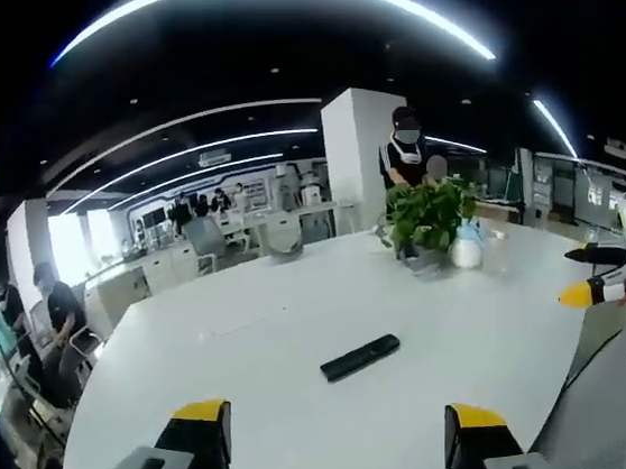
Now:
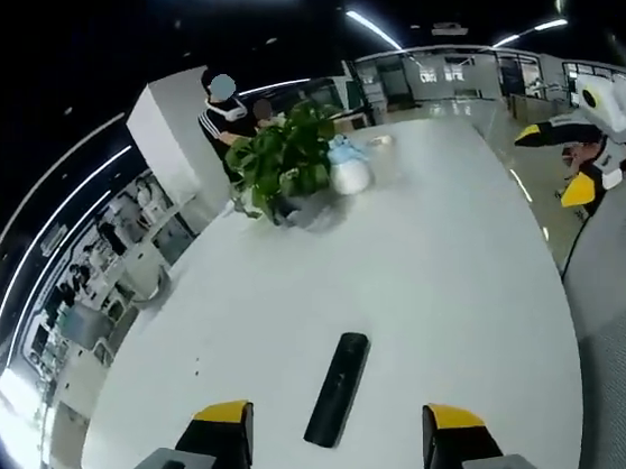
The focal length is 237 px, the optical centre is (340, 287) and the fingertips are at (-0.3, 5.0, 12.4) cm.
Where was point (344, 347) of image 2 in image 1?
[384, 340]
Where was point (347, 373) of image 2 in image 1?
[375, 352]
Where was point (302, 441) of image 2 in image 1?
[318, 368]
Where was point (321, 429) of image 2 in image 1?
[338, 368]
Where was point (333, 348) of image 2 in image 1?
[378, 339]
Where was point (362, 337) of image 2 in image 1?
[397, 343]
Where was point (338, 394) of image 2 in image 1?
[361, 358]
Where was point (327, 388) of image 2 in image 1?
[358, 351]
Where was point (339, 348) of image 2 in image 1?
[381, 339]
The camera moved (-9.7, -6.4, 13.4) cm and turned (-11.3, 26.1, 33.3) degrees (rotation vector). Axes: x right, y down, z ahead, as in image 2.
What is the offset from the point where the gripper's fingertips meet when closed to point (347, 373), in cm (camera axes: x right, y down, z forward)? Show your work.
Match in image 1: (375, 352)
Lens distortion: small
Corrected for the turn = (375, 352) rotated by (11.3, -26.1, -33.3) degrees = (288, 308)
Shift in y = 308 - 373 = -65 px
Pixels from centre = 308 - 287 = 21 px
Depth = (focal length × move down - pixels from centre × move ahead) / shift = (237 × (-6.4) - 21 × 13.4) / (-65) = (-1516.8 - 281.4) / (-65) = -1798.2 / (-65) = 27.7 cm
Right of the camera ≈ 0.9 cm
Down from the camera ≈ 10.5 cm
From the fingertips = (right, down, depth) - fingertips = (0.9, 10.5, 27.7) - (-0.3, 5.0, 12.4) = (1.2, 5.5, 15.3) cm
Would closing now pinch that exact spot? no
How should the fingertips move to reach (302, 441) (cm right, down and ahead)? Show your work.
Match in image 1: (318, 368)
Lens distortion: too large to triangulate
Estimated depth ≈ 24.1 cm
Right of the camera ≈ -4.6 cm
Down from the camera ≈ 18.7 cm
From the fingertips = (right, down, depth) - fingertips = (-4.6, 18.7, 24.1) - (-0.3, 5.0, 12.4) = (-4.3, 13.7, 11.7) cm
Would closing now pinch that exact spot? no
